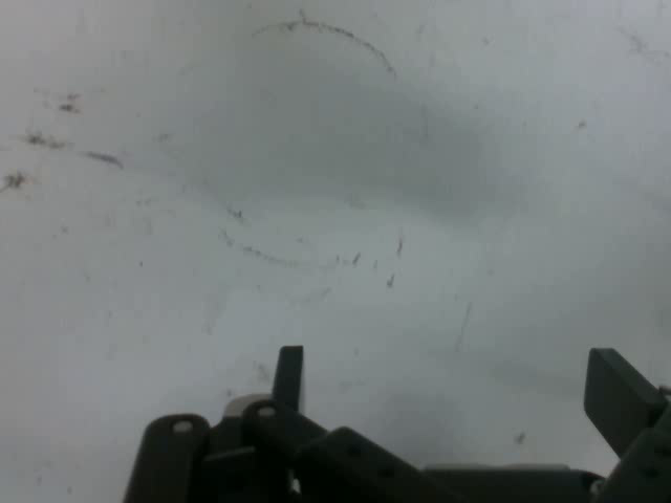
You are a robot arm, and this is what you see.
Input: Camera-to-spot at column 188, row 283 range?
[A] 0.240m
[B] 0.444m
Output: A
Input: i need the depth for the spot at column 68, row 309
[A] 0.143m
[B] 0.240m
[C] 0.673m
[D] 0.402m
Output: B
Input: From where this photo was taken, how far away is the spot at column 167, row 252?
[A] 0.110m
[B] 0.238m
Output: B
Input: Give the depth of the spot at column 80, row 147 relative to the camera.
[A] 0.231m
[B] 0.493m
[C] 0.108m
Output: A
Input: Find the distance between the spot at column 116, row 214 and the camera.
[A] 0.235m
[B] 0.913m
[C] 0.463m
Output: A
